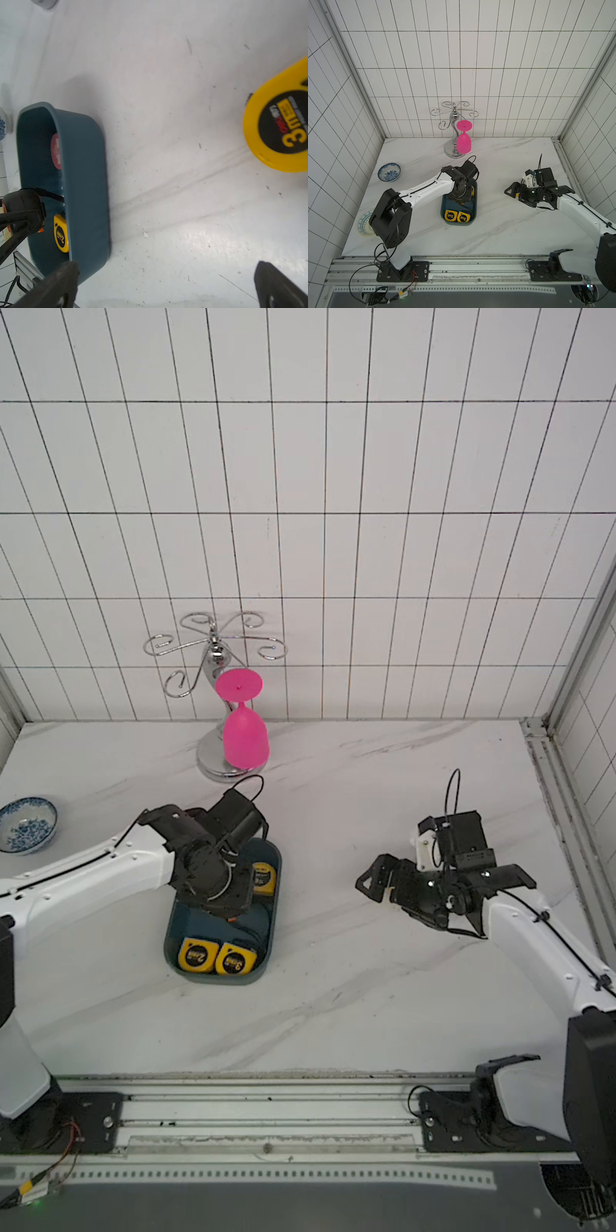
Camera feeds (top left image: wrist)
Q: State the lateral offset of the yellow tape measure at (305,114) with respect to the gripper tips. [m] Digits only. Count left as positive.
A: -0.079
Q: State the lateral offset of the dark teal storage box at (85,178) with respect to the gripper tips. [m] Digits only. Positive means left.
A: 0.105
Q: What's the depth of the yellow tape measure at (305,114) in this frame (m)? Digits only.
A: 0.107
